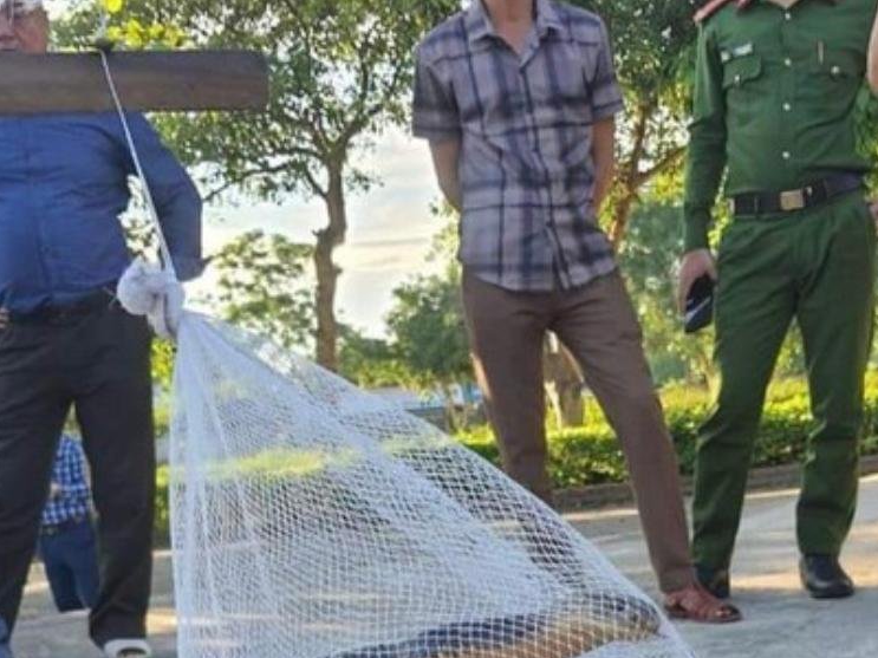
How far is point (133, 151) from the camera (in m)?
1.75
